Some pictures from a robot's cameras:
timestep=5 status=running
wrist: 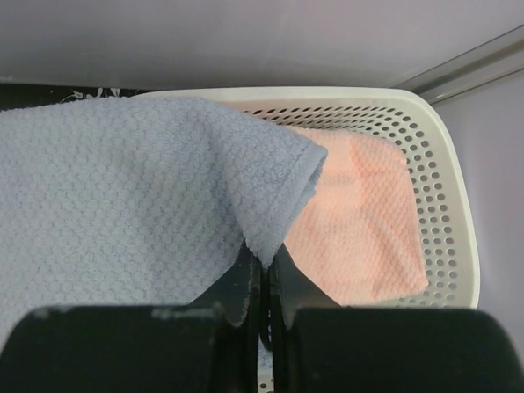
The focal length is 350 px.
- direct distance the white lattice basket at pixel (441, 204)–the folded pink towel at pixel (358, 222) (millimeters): 152
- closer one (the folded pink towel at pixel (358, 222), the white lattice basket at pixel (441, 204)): folded pink towel
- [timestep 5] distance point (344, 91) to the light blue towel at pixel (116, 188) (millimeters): 198
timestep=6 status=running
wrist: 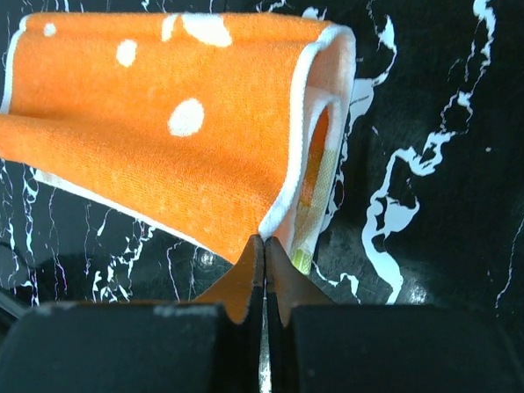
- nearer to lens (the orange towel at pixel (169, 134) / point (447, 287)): point (447, 287)
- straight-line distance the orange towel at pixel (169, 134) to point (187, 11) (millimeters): 82
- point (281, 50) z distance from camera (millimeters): 150
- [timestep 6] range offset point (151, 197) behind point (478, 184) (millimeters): 22
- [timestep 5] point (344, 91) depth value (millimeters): 276
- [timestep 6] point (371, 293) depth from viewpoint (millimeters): 180
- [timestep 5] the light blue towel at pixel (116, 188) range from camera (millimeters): 150
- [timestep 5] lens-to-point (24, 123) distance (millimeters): 155
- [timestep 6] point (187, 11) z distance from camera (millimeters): 212
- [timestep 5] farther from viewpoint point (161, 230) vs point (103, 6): point (103, 6)
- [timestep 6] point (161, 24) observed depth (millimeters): 197
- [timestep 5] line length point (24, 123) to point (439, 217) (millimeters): 356
